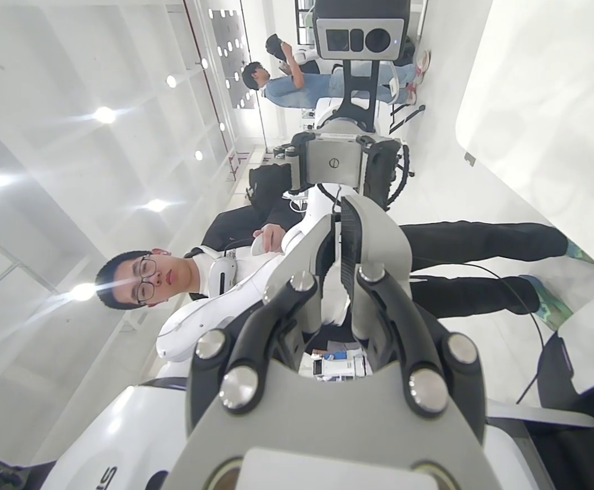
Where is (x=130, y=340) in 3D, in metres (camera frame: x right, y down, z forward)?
(-2.586, 1.455, 4.743)

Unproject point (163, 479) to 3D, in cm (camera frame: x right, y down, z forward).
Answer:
(-14.2, 25.7, 34.4)

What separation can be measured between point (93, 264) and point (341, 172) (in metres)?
4.976

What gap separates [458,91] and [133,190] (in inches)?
194.90

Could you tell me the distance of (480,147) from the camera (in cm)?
37.7

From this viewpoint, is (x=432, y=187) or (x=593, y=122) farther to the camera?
(x=432, y=187)

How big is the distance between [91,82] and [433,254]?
516.4 centimetres

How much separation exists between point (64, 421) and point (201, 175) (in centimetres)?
440.9

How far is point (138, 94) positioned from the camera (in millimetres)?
4487

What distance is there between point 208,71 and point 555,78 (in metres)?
7.295

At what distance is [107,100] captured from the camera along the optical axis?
406.0 cm

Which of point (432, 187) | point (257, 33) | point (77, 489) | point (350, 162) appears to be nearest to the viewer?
point (350, 162)

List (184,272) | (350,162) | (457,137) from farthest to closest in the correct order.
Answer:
(184,272), (457,137), (350,162)

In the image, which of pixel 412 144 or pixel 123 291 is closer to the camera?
pixel 123 291

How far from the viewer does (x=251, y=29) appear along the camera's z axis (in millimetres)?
5235

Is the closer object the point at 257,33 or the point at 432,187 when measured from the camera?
the point at 432,187

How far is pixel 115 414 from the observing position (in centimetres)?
42.7

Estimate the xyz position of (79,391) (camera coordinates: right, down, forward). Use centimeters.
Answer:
(-281.8, 187.7, 412.2)

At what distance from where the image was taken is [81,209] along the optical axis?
3937 mm

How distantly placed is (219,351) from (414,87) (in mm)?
2760

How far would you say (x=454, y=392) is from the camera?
0.061 m

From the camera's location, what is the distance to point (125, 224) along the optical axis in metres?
4.545

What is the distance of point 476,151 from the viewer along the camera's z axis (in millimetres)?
386
